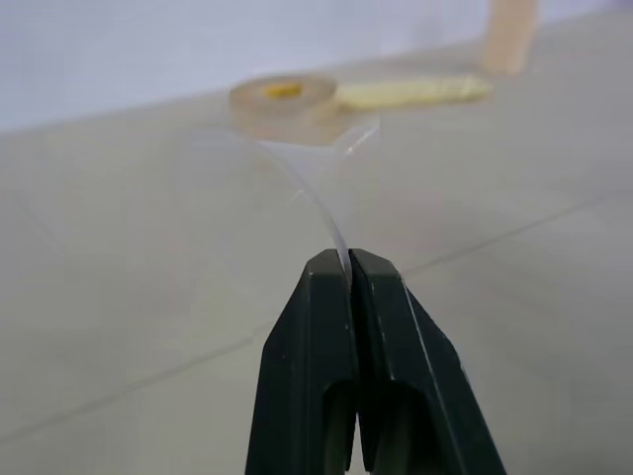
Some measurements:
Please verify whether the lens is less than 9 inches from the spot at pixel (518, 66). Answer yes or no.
no
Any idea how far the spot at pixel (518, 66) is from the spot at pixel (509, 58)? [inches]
0.9
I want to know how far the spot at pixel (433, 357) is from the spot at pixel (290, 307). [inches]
1.0
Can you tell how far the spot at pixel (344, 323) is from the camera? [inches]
2.5
